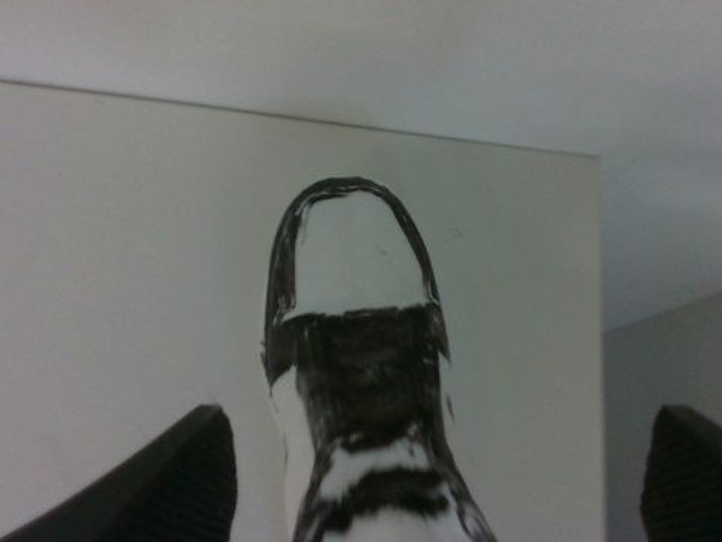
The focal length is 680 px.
closer one (the shoe seen at (360, 362), the point at (143, 41)) - The shoe seen at (360, 362)
the point at (62, 354) range from camera - 21.8 cm
3D distance between the shoe seen at (360, 362) and the point at (573, 289) - 10.6 cm
